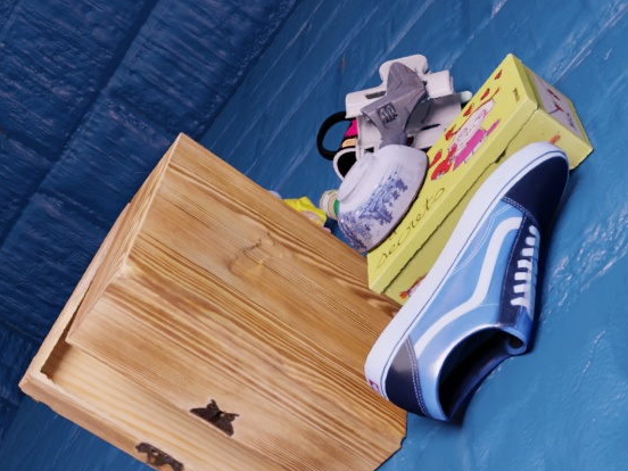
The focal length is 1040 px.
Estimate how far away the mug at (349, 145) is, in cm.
128.1
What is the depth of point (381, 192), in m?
0.955
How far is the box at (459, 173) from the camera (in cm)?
93.5
